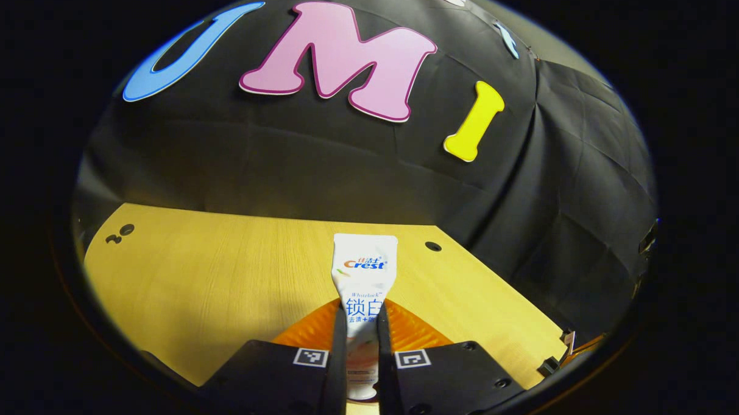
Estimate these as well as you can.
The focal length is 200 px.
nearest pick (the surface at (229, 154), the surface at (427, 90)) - the surface at (229, 154)
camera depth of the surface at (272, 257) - 32 cm
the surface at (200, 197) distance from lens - 32 cm
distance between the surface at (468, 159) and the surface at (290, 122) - 50 cm
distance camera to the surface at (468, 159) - 53 cm
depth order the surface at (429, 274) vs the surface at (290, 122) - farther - the surface at (429, 274)
